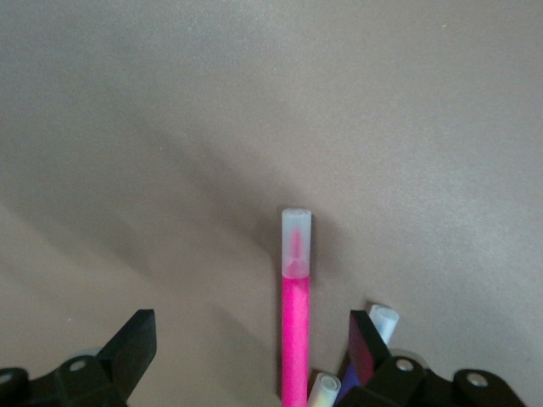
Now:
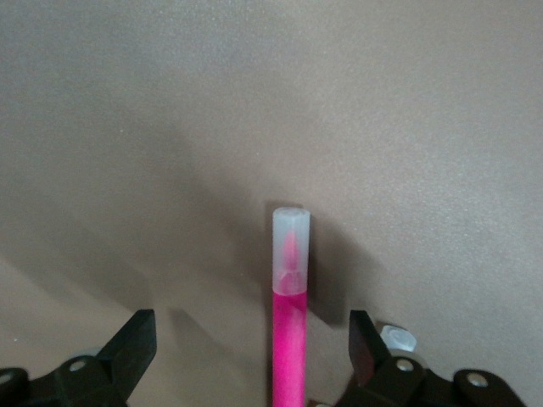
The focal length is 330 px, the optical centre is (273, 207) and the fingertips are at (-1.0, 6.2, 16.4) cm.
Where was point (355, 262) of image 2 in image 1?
[348, 252]
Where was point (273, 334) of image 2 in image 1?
[281, 312]
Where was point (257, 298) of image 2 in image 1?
[260, 273]
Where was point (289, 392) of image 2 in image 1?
[296, 364]
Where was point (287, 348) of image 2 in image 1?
[293, 325]
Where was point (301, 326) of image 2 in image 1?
[305, 304]
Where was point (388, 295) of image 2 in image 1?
[375, 279]
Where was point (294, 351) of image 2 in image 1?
[299, 326]
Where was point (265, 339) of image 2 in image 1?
[269, 309]
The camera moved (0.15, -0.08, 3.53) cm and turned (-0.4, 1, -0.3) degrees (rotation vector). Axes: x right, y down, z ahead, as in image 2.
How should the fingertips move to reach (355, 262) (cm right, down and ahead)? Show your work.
Match in image 1: (348, 252)
Lens distortion: small, but the point shifts too little to triangulate reliably
Estimated depth: about 14.9 cm
Right of the camera = (x - centre x) * depth / focal length = (355 - 273) * 14.9 / 330 = 3.7 cm
Down from the camera = (y - centre y) * depth / focal length = (262 - 207) * 14.9 / 330 = 2.5 cm
Offset = (right, down, depth) - fingertips = (3.7, 2.5, 14.9) - (-1.0, 6.2, 16.4) = (4.7, -3.7, -1.5) cm
Would the fingertips close on that exact spot? no
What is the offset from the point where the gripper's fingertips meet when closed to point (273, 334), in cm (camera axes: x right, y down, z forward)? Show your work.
Match in image 1: (281, 312)
Lens distortion: small
Corrected for the turn = (281, 312) rotated by (0.4, -1, 0.3) degrees = (275, 309)
Disparity in y = 309 - 334 = -25 px
Pixels from centre = 309 - 207 = 102 px
Depth = (focal length * move down - pixels from centre * move ahead) / disparity = (330 * (-0.08) - 102 * 3.53) / (-25) = (-26.4 - 360.06) / (-25) = -386.46 / (-25) = 15.5 cm
Right of the camera = (x - centre x) * depth / focal length = (273 - 273) * 15.5 / 330 = 0.0 cm
Down from the camera = (y - centre y) * depth / focal length = (334 - 207) * 15.5 / 330 = 6.0 cm
Offset = (right, down, depth) - fingertips = (0.0, 6.0, 15.5) - (-1.0, 6.2, 16.4) = (1.0, -0.2, -0.9) cm
Would the fingertips close on that exact spot? yes
